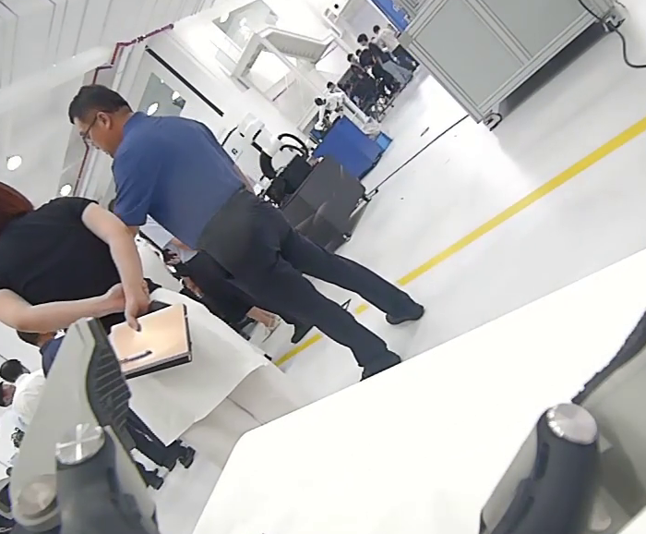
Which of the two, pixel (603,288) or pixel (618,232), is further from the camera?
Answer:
pixel (618,232)
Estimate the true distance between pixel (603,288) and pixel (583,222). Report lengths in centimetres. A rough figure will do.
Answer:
132 cm
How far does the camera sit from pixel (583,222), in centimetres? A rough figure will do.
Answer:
149 cm
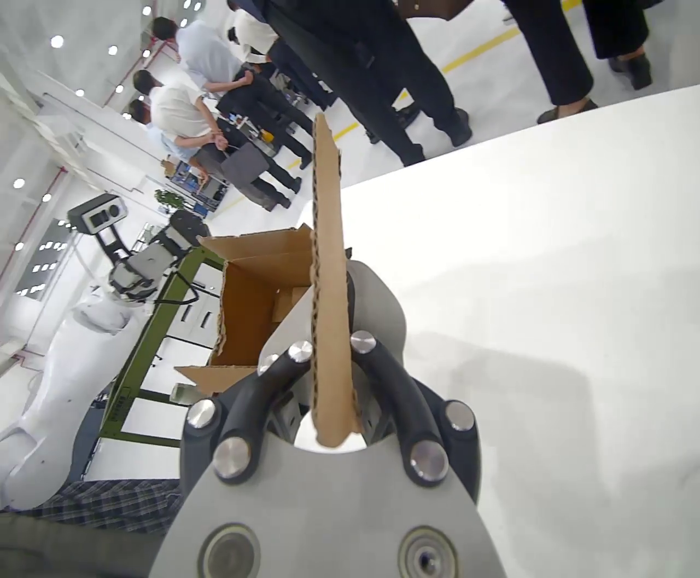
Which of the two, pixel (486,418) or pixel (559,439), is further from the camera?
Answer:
pixel (486,418)
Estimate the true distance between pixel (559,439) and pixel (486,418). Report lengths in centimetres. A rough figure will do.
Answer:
5 cm
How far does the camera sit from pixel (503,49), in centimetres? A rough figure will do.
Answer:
129 cm
